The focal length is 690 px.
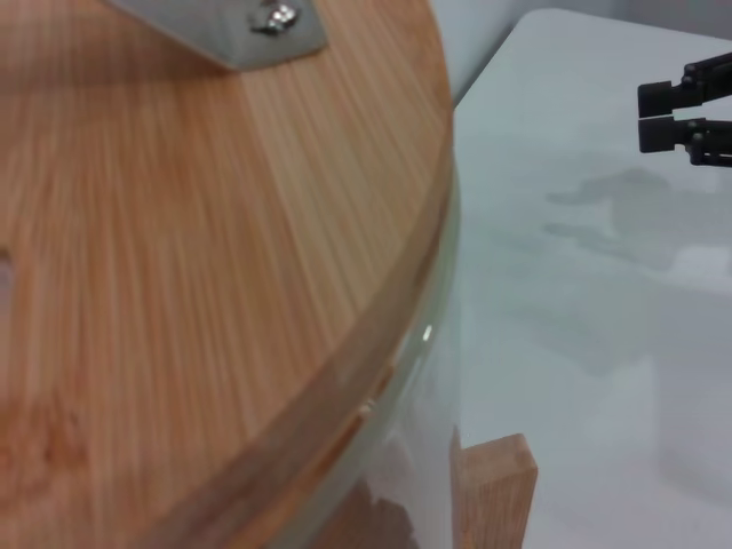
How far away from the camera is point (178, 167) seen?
0.082 m

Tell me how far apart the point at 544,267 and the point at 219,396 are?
40.3cm

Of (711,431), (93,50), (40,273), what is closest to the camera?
(40,273)

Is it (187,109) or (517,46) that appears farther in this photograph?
(517,46)

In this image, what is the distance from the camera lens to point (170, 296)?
70 mm

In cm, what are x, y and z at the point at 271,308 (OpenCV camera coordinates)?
(-0.8, 0.3, 6.7)

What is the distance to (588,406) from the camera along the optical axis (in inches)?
14.99

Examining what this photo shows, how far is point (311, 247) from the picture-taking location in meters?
0.072

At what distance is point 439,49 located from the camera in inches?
3.57

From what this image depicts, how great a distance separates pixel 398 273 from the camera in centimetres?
7.1

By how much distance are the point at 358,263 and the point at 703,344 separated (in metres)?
0.381

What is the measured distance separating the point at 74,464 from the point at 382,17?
0.227 feet

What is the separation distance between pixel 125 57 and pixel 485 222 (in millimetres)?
393

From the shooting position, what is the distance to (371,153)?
0.080 metres

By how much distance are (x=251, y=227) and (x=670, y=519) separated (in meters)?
0.334

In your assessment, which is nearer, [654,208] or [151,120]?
[151,120]

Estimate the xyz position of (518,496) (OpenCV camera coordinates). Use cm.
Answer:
(5.6, 7.6, 24.4)

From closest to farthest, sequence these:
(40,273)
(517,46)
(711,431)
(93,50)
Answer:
(40,273) < (93,50) < (711,431) < (517,46)

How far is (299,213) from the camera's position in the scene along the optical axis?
75 mm

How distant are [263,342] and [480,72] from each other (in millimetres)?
553

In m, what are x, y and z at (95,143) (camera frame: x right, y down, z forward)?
(-0.032, -0.016, 0.086)

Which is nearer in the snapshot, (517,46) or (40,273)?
(40,273)

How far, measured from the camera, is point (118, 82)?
0.093 metres
